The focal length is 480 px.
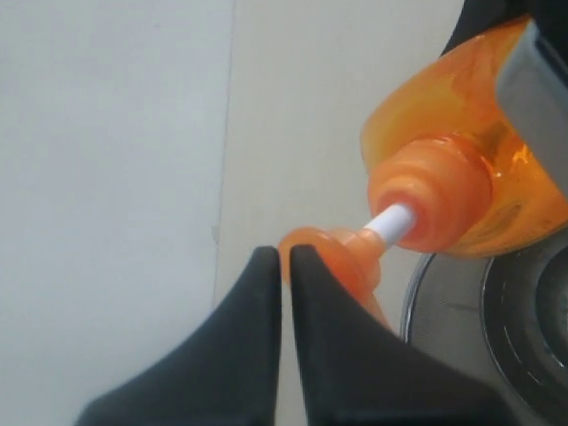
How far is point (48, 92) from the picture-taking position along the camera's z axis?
39.8 cm

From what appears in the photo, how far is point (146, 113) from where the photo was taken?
43.8 cm

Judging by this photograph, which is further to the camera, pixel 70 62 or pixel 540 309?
pixel 70 62

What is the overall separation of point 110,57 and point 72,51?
0.108 ft

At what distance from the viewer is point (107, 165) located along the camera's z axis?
17.21 inches

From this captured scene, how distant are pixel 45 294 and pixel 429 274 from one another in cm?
31.5

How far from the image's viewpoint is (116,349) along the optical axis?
456 millimetres

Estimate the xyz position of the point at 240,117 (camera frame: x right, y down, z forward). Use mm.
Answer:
(-40, -87, 434)

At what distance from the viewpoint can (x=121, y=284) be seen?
1.484 feet

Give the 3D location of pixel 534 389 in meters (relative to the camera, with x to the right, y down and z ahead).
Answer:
(0.122, 0.086, 0.242)

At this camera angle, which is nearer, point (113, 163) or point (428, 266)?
point (428, 266)

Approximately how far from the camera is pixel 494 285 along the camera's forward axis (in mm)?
252

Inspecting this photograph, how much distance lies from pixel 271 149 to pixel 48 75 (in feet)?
0.642

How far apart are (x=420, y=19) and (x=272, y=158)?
0.526ft

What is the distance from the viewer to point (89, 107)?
426 mm

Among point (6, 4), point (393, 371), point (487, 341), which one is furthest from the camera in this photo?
point (6, 4)

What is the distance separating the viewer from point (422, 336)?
0.278 metres

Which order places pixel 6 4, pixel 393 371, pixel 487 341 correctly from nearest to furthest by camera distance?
pixel 393 371, pixel 487 341, pixel 6 4

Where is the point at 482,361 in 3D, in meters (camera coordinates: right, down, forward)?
(0.106, 0.079, 0.264)

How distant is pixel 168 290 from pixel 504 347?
12.22 inches

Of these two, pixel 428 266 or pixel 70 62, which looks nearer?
pixel 428 266

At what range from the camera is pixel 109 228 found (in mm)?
443

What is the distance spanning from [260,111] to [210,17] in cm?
9.4
